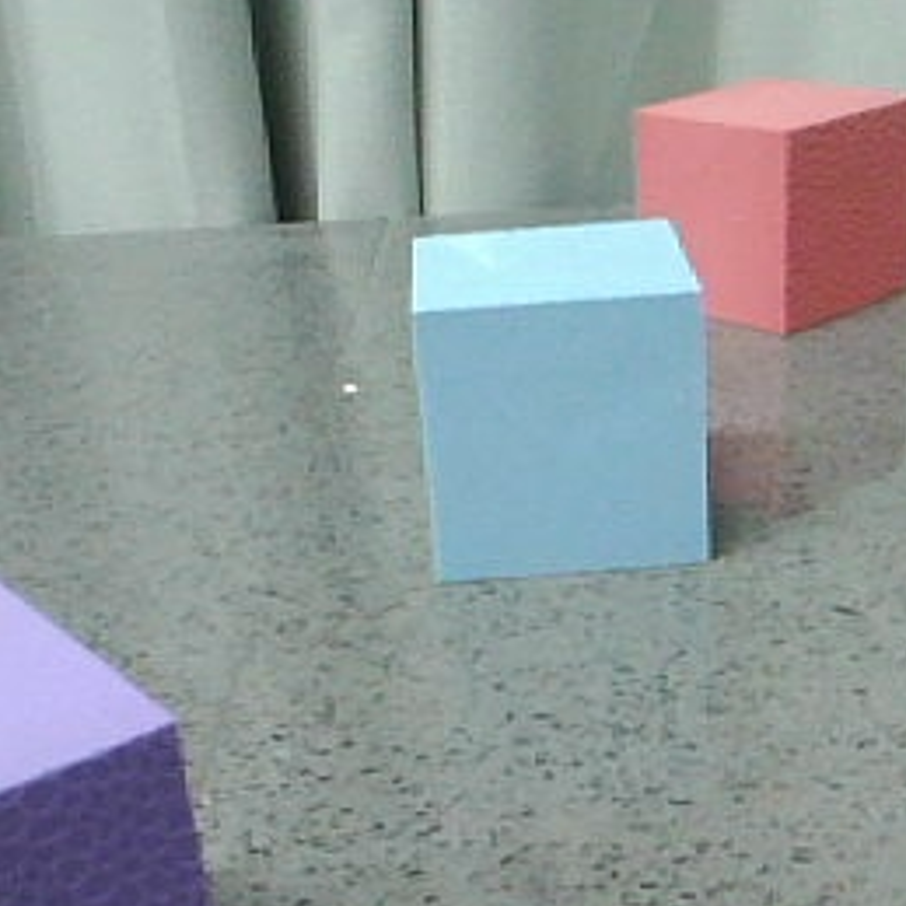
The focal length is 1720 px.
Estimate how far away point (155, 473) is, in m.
0.443
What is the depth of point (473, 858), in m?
0.280
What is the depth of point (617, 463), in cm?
36.5
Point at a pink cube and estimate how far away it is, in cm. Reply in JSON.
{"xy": [785, 176], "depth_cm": 49.2}
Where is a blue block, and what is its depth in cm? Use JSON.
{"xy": [561, 334], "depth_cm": 35.2}
